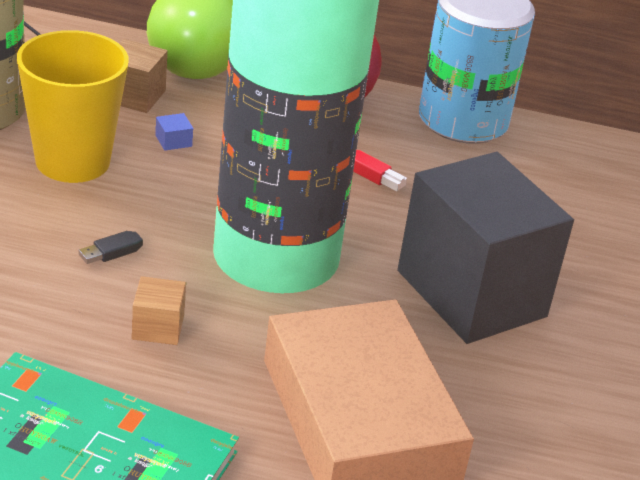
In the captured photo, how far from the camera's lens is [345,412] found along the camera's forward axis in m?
0.788

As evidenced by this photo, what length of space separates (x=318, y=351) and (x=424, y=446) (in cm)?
9.3

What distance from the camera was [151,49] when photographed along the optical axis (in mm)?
1087

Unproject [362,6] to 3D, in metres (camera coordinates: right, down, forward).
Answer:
(0.025, -0.137, 0.812)

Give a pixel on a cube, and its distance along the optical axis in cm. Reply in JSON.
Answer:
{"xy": [158, 310], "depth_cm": 85.7}

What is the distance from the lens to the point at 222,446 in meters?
0.792

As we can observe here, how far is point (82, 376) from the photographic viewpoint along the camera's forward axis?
2.765ft

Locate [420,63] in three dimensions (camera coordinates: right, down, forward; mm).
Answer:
(103, -180, 1418)

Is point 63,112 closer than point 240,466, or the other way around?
point 240,466

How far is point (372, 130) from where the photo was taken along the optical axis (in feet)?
3.603

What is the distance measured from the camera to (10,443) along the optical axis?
2.546 ft

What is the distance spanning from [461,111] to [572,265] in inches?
6.48

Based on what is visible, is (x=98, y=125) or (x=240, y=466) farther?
(x=98, y=125)

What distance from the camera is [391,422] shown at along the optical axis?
0.785 meters

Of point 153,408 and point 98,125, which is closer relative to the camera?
point 153,408

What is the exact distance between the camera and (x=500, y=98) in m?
1.075

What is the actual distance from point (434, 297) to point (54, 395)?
26.3 cm

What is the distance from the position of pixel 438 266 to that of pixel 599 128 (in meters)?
0.294
